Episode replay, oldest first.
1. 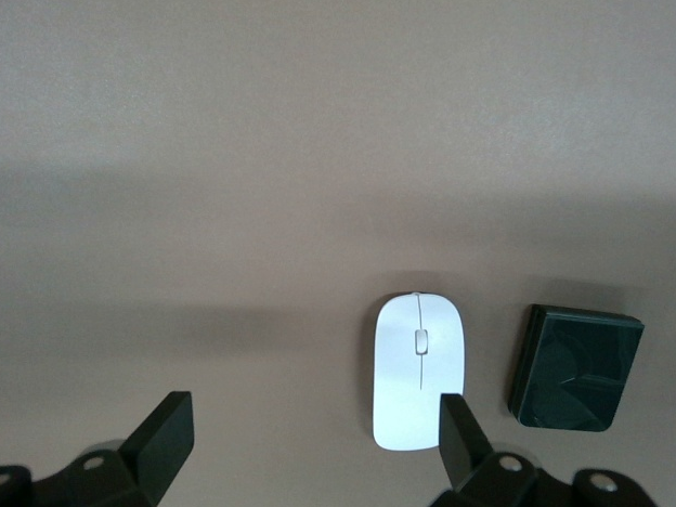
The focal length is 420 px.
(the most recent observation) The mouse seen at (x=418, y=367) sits 25.7 cm from the camera.
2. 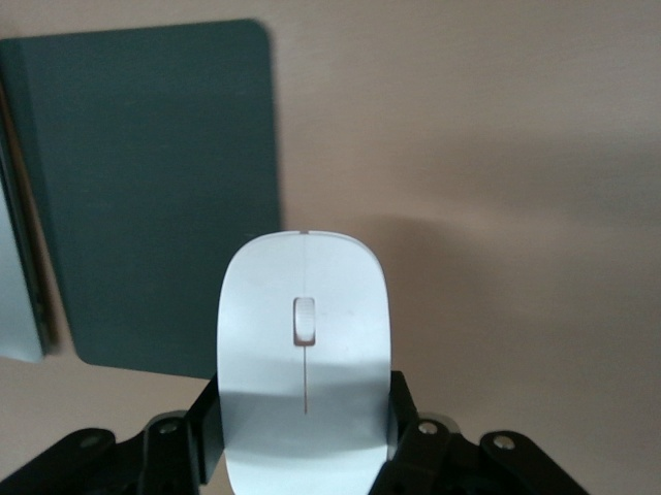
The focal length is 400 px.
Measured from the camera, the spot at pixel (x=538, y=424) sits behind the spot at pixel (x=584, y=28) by 6.0 cm.
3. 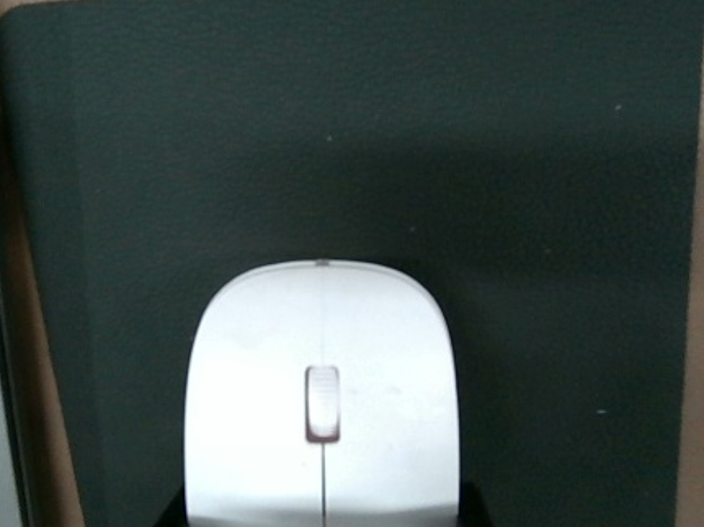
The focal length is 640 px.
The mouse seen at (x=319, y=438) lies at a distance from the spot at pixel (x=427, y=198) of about 6.1 cm.
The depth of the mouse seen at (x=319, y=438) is 13.0 cm.
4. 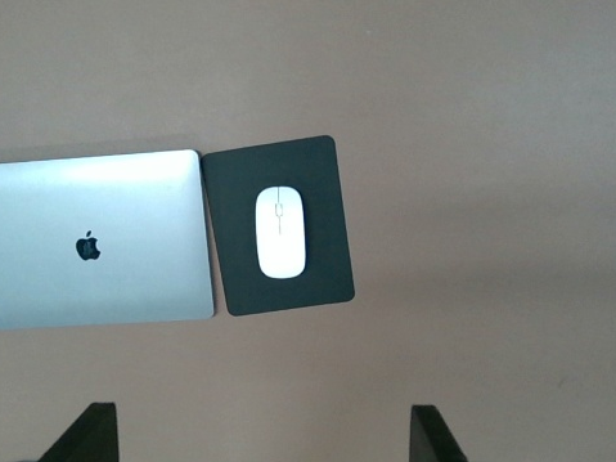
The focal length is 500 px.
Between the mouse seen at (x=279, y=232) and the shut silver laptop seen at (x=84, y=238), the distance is 24.7 cm.
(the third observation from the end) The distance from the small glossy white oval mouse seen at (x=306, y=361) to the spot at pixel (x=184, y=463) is 4.9 cm.
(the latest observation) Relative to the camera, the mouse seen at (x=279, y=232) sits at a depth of 60.2 cm.
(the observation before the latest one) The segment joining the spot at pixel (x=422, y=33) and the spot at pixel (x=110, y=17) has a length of 7.3 cm.
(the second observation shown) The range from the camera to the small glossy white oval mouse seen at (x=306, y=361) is 13.1 cm.
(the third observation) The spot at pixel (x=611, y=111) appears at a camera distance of 14.4 cm.
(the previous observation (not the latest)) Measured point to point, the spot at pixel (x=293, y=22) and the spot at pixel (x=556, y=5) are 5.9 cm apart.
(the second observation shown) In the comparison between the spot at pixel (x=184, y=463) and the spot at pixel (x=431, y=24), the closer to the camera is the spot at pixel (x=184, y=463).
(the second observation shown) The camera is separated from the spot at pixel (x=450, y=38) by 17.4 cm.
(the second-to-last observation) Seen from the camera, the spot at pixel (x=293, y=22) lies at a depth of 14.7 cm.
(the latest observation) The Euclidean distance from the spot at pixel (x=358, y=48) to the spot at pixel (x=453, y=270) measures 29.5 cm.
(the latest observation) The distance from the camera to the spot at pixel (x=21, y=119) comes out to 60.2 cm.
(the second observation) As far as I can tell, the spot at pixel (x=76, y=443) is 10.3 cm from the camera.
